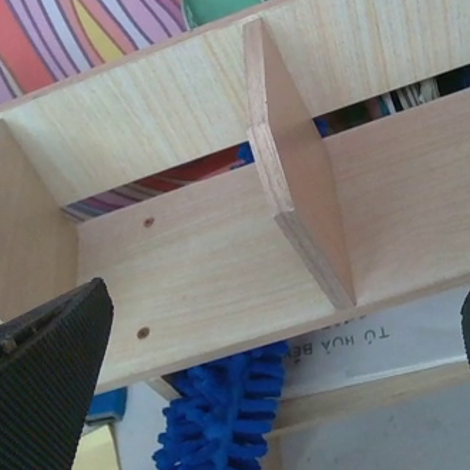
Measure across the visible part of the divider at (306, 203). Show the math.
Physical size ~ 17.0 cm
Edge pixels: (246, 23), (341, 308)
Apparent size = sqrt((341 - 246)**2 + (308 - 23)**2) = 300 px
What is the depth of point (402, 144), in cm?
37.9
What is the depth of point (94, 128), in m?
0.362
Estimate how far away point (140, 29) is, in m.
0.652
